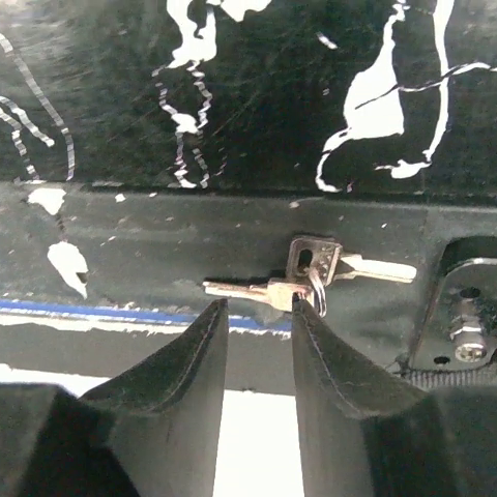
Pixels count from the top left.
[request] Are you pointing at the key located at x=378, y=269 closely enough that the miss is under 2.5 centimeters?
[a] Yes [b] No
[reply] b
